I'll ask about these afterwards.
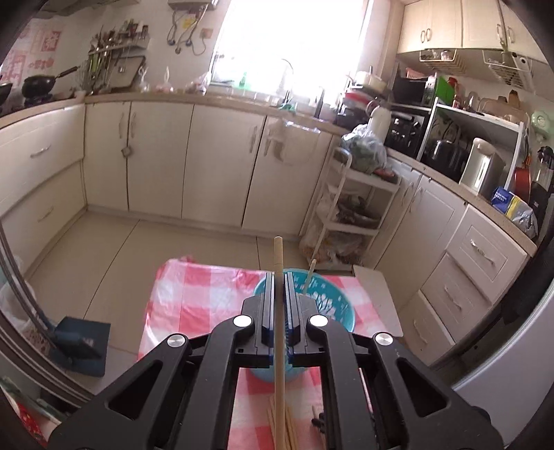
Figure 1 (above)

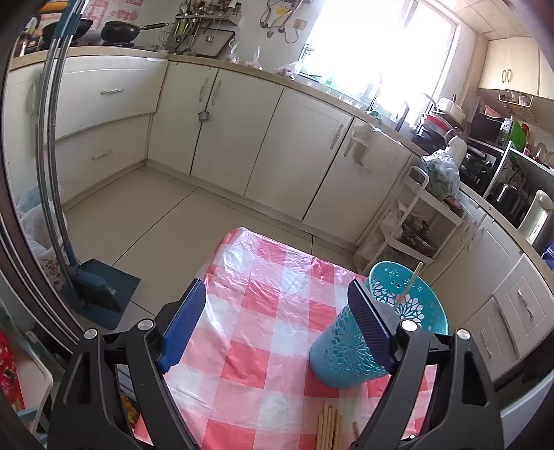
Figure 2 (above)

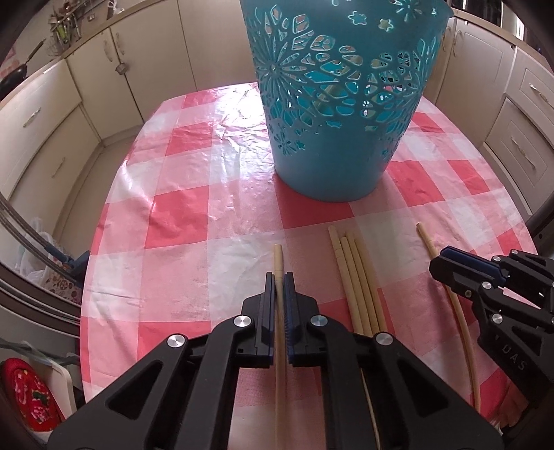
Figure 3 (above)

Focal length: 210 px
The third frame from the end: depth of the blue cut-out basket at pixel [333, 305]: 308 mm
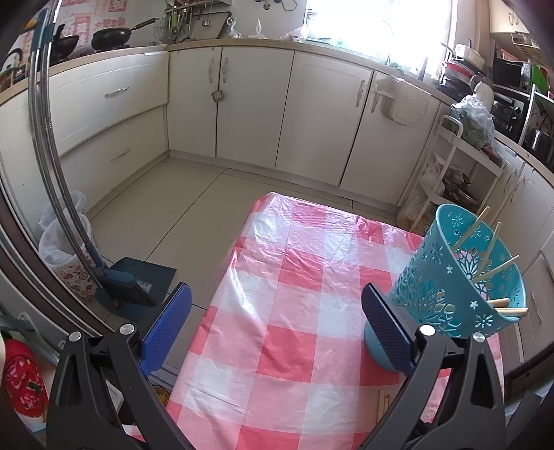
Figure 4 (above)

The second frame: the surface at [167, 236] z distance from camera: 914 mm
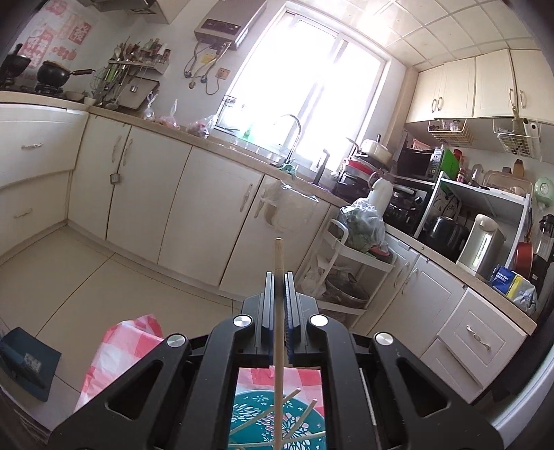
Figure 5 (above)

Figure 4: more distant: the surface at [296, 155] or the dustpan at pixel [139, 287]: The surface at [296, 155]
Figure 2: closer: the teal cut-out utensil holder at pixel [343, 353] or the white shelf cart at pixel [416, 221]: The teal cut-out utensil holder
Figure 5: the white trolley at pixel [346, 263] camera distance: 1229 mm
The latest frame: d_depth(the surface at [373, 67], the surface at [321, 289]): 480 mm
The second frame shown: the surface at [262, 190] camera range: 1219 mm
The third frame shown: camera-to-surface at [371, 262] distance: 144 mm
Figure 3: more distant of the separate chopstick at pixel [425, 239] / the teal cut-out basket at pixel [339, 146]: The separate chopstick
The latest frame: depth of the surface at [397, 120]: 1567 mm
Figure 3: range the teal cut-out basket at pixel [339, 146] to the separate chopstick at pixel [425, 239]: 111 mm
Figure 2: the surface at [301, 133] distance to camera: 1012 mm
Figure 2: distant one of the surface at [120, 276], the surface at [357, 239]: The surface at [357, 239]
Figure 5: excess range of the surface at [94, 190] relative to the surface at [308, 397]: 534 mm
